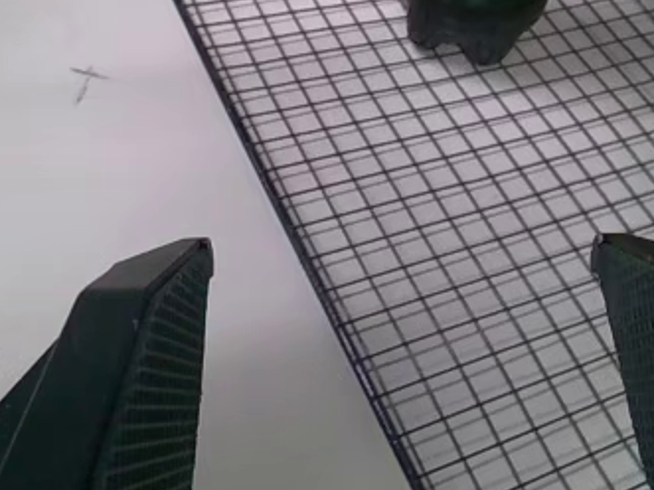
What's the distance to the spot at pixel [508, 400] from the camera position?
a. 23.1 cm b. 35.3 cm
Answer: a
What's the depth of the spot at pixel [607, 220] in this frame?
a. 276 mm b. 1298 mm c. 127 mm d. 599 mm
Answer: a
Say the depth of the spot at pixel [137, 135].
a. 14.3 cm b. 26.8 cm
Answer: b
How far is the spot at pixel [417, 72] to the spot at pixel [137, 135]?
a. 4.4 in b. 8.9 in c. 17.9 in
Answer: a
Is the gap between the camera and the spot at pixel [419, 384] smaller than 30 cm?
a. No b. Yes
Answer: b
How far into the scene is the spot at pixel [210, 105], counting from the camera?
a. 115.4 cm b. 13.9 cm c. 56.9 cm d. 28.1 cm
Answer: d
